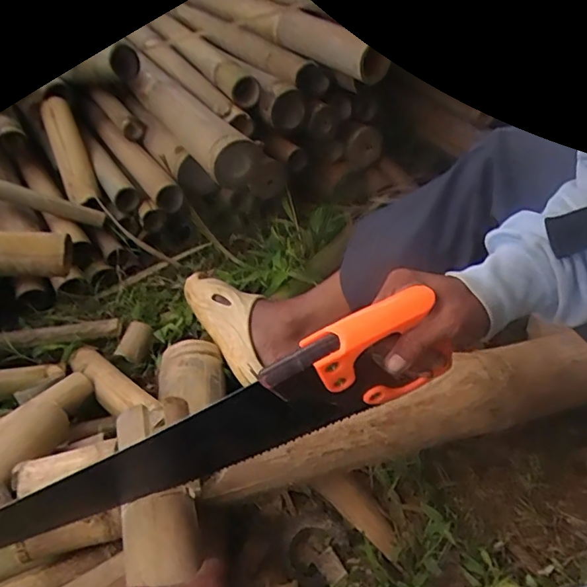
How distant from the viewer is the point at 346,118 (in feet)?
3.475

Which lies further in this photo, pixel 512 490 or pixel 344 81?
pixel 344 81

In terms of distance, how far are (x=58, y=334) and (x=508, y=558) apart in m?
0.683

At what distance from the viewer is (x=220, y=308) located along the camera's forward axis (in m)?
0.768

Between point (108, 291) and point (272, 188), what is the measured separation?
1.215ft

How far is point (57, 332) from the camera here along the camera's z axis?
2.701ft

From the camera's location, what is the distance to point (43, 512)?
424 mm

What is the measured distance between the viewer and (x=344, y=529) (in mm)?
587

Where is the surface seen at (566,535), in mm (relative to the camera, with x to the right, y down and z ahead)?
(305, 269, 589)

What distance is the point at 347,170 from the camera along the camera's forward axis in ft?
3.689

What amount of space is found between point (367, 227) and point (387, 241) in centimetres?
7.7

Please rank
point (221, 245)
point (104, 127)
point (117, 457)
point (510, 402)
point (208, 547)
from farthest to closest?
point (104, 127), point (221, 245), point (510, 402), point (208, 547), point (117, 457)

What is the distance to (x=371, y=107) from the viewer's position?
110.2cm

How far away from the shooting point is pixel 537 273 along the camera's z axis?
0.421 m

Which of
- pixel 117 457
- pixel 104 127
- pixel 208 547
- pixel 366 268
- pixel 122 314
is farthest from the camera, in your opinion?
pixel 104 127

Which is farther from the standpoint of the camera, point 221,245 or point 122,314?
point 221,245

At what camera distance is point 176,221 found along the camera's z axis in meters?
1.035

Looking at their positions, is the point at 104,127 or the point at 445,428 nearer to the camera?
the point at 445,428

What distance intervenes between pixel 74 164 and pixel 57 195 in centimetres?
10.2

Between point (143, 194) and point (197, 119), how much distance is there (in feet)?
0.648

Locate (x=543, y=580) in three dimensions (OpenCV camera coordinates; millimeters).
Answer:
(258, 295, 545)

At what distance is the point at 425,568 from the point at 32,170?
979mm

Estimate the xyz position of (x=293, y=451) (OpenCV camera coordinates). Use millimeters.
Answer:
(0, 155, 517)
